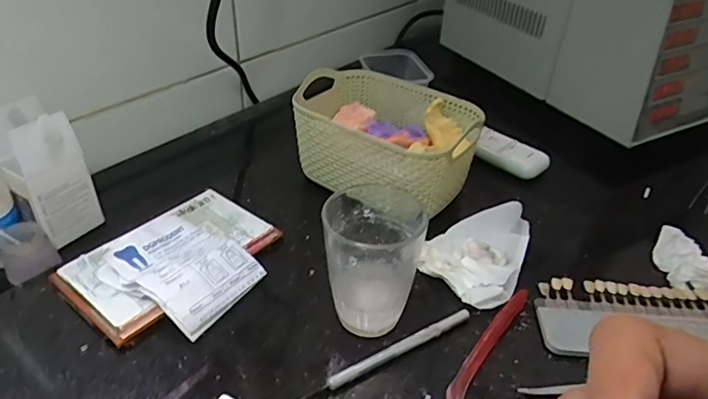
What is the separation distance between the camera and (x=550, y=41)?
65.1 centimetres

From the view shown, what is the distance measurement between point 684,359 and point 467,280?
0.898 feet

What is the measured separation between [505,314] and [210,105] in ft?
1.55

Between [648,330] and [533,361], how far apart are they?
240 mm

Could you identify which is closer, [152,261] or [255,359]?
[255,359]

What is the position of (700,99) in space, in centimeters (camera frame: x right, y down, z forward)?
(39.9, -11.5, 59.7)

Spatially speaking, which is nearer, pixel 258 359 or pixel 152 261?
pixel 258 359

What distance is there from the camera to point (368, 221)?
368mm

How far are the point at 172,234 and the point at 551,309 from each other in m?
0.30

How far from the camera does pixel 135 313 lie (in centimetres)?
36.2

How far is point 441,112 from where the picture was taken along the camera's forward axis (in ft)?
1.65

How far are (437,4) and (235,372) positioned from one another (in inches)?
27.83

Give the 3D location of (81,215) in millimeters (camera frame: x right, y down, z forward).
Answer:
(-241, 14, 460)

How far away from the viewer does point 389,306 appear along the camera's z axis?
35.3 centimetres

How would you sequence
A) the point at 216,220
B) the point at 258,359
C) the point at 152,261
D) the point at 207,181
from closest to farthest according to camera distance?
the point at 258,359 → the point at 152,261 → the point at 216,220 → the point at 207,181

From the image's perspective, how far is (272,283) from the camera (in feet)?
1.34

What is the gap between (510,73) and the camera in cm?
69.5

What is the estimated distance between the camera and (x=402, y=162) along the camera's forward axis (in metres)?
0.42

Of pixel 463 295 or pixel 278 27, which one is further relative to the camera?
pixel 278 27

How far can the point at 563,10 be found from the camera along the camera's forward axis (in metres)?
0.61

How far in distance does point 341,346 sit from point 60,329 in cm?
19.9

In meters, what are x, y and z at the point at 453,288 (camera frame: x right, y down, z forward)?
(0.077, 0.068, 0.400)

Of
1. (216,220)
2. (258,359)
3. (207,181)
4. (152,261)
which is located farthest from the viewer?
(207,181)
